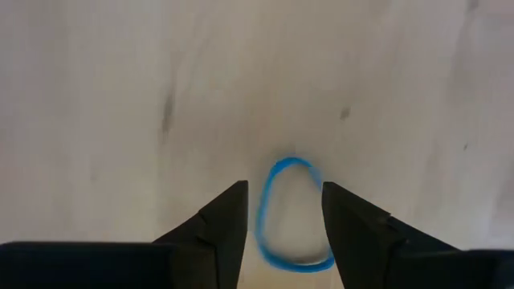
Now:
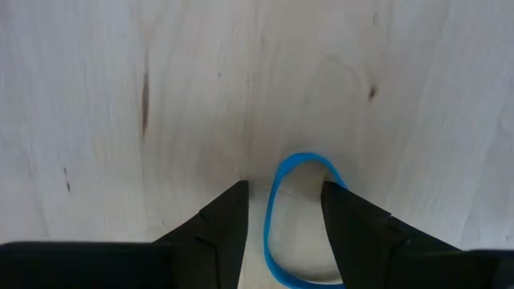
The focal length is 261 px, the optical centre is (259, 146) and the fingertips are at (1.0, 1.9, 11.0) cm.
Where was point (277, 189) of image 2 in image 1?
[269, 187]
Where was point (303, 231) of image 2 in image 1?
[289, 222]
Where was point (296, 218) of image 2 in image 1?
[284, 211]
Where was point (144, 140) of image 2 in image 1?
[164, 139]
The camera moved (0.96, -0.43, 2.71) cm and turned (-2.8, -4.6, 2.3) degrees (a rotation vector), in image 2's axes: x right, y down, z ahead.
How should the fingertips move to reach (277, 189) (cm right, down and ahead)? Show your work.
In image 1: (269, 187)
Lens distortion: small
Corrected for the turn = (269, 187) rotated by (2.8, 4.6, -2.3) degrees = (291, 173)
Disparity in y = 173 - 189 = -16 px
Pixels from centre = 173 - 146 = 27 px
Depth = (focal length * move down - pixels from centre * move ahead) / disparity = (261 * (-0.43) - 27 * 2.71) / (-16) = (-112.23 - 73.17) / (-16) = -185.4 / (-16) = 11.6 cm
Right of the camera = (x - centre x) * depth / focal length = (277 - 259) * 11.6 / 261 = 0.8 cm
Down from the camera = (y - centre y) * depth / focal length = (189 - 146) * 11.6 / 261 = 1.9 cm
Offset = (right, down, depth) - fingertips = (0.8, 1.9, 11.6) - (1.0, 1.9, 11.0) = (-0.2, 0.0, 0.6) cm
If I closed now, would that point be between the fingertips? maybe
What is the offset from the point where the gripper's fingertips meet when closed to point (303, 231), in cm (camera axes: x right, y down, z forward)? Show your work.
In image 1: (289, 222)
Lens distortion: small
Corrected for the turn = (289, 222) rotated by (2.8, 4.6, -2.3) degrees = (313, 208)
Disparity in y = 208 - 231 = -23 px
Pixels from centre = 208 - 146 = 62 px
Depth = (focal length * move down - pixels from centre * move ahead) / disparity = (261 * (-0.43) - 62 * 2.71) / (-23) = (-112.23 - 168.02) / (-23) = -280.25 / (-23) = 12.2 cm
Right of the camera = (x - centre x) * depth / focal length = (303 - 259) * 12.2 / 261 = 2.1 cm
Down from the camera = (y - centre y) * depth / focal length = (231 - 146) * 12.2 / 261 = 4.0 cm
Offset = (right, down, depth) - fingertips = (2.1, 4.0, 12.2) - (1.0, 1.9, 11.0) = (1.1, 2.1, 1.2) cm
If I closed now, would that point be between the fingertips? no
